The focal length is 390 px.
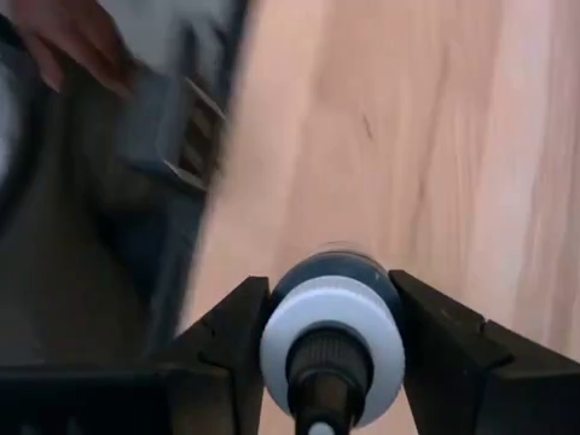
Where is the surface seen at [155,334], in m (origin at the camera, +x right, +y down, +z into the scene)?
(-0.075, 0.065, 0.216)

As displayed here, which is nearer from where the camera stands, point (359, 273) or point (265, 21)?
point (359, 273)

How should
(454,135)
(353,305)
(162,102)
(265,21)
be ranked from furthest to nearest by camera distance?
1. (265,21)
2. (454,135)
3. (162,102)
4. (353,305)

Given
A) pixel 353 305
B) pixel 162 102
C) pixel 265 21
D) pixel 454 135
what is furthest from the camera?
pixel 265 21

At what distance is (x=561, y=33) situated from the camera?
0.20 meters

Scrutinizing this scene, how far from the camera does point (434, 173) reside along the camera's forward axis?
19.9 cm

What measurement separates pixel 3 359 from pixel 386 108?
0.46 meters

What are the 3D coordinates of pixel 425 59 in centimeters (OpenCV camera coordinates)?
(7.5, -8.6, 21.2)

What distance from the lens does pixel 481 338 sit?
0.217 ft

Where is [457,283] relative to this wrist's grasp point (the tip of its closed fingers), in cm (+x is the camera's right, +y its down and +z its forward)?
(6.9, 1.3, 7.6)

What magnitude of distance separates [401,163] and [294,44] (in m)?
0.10

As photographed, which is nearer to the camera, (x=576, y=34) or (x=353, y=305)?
(x=353, y=305)

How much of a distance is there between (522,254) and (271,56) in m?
0.18

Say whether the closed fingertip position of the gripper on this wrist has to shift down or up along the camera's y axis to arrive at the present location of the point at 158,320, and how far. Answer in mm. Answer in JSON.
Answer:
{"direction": "down", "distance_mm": 39}

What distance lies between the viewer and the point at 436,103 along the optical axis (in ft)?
0.68

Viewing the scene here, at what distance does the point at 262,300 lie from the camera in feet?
0.28

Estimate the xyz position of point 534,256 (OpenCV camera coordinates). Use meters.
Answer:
(0.114, 0.018, 0.180)

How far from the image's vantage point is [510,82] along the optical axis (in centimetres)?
19.9

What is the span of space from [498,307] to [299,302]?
0.14 m

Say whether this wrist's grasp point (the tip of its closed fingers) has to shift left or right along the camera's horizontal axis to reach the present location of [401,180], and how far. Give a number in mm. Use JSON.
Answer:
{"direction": "right", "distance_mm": 47}

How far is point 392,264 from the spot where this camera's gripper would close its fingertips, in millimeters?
95

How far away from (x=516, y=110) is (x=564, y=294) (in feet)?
0.30

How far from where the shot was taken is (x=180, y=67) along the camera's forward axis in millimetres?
191

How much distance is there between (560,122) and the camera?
7.47 inches

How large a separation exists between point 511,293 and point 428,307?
0.13 meters

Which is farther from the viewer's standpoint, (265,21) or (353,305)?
(265,21)

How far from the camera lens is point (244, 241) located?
0.22 metres
